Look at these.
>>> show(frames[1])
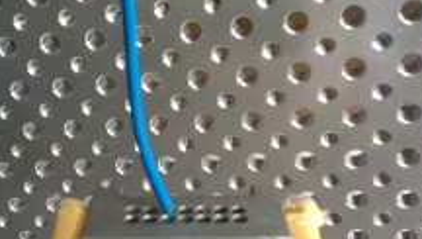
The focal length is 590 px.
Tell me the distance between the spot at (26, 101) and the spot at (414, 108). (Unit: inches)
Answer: 6.4 inches
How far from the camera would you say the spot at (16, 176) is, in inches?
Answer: 10.8 inches
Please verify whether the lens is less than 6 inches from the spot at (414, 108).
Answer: No
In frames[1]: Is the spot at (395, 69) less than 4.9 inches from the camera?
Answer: No
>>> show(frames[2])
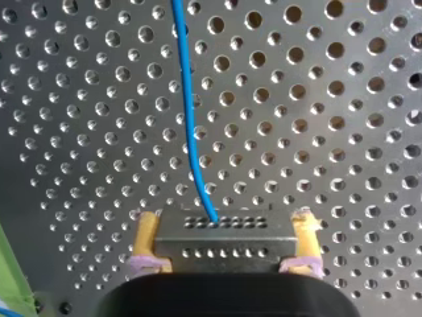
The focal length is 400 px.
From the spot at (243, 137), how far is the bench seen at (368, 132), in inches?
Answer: 2.8 inches
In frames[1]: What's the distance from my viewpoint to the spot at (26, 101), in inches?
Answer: 10.0 inches
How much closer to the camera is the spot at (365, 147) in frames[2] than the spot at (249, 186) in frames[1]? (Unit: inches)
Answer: 1.3 inches
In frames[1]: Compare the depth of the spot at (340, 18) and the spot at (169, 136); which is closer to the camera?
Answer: The spot at (340, 18)
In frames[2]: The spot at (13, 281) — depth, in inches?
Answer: 13.7 inches
